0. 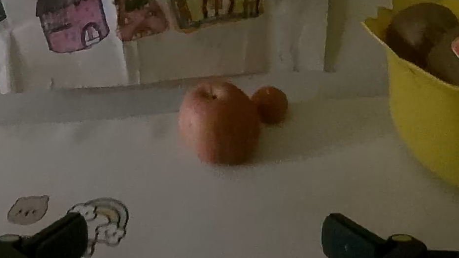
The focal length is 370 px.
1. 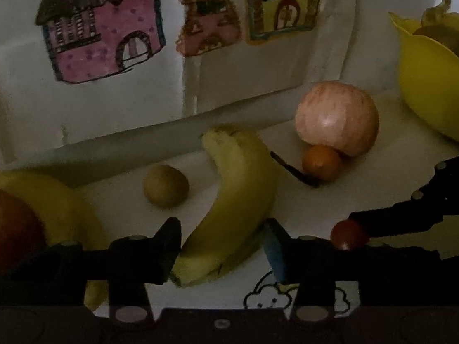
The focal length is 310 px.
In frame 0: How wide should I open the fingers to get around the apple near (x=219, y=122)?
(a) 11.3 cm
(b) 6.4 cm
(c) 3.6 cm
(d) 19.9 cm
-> (b)
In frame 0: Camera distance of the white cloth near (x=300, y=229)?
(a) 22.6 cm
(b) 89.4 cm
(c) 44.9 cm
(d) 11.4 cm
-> (a)
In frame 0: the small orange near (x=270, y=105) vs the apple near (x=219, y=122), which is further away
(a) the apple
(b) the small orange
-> (b)
